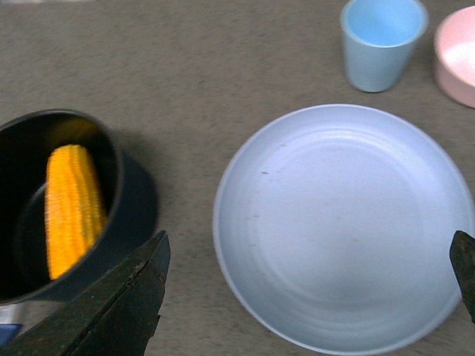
the corn left/right of gripper = Left.
estimated depth of the corn = 31 centimetres.
